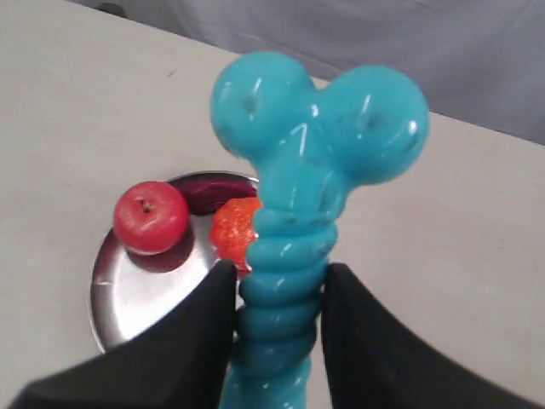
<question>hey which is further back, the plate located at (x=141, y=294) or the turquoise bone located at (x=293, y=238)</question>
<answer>plate</answer>
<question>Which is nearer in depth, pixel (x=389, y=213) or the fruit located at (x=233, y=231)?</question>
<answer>fruit located at (x=233, y=231)</answer>
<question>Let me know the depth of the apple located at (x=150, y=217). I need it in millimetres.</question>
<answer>446</answer>
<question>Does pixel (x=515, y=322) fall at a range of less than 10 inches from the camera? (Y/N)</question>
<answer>N.</answer>
